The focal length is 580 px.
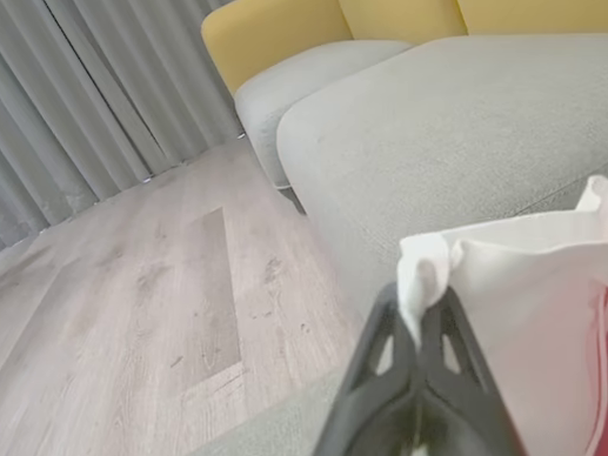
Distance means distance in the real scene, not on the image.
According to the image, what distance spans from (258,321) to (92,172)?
2485 mm

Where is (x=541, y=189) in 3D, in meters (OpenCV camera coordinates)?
(0.225, -0.037, 0.519)

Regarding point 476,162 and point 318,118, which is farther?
point 318,118

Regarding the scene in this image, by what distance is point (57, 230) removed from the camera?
11.076 ft

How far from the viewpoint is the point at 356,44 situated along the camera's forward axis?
2.072 m

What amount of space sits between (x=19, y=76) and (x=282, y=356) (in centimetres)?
280.1

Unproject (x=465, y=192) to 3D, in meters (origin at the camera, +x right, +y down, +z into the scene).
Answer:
(0.160, -0.036, 0.557)

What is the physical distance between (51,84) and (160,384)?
8.403 feet

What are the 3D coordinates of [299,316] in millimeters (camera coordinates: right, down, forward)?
(-7, 190, 1241)

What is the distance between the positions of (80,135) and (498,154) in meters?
3.206

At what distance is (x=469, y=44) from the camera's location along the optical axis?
1.184 metres

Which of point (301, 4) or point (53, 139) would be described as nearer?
point (301, 4)

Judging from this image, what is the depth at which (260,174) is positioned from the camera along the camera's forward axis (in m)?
2.504

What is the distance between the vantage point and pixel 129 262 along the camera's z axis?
2174 millimetres

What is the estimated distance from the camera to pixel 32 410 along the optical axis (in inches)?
57.26

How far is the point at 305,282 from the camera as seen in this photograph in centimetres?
137.2

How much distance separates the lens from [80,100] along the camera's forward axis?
133.37 inches

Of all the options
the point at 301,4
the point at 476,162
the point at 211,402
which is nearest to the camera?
the point at 476,162

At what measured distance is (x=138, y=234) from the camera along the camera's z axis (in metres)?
2.485

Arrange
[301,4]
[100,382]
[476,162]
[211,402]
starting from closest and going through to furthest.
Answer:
[476,162] → [211,402] → [100,382] → [301,4]

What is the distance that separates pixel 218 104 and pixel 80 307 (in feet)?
5.912

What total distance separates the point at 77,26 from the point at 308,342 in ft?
9.059
